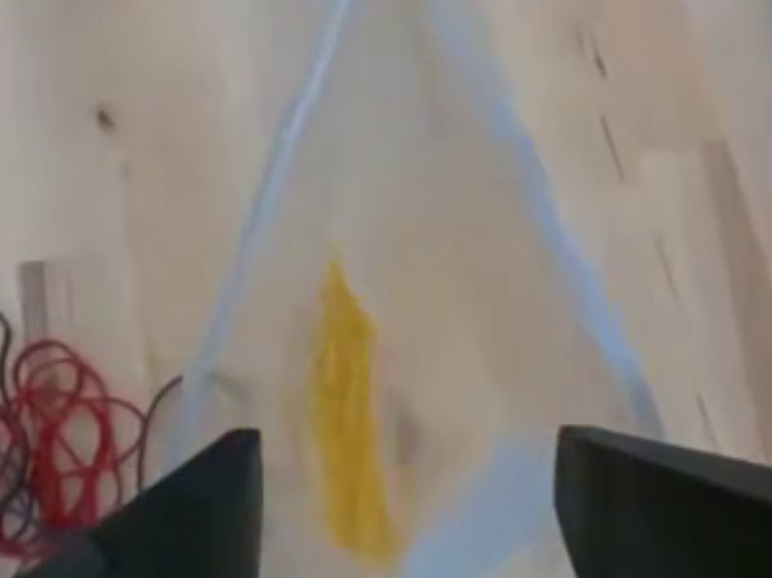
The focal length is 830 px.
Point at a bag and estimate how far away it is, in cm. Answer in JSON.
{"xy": [410, 349], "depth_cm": 32.5}
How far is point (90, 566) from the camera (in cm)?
7.0
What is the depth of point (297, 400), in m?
0.315
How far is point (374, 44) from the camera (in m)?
0.359
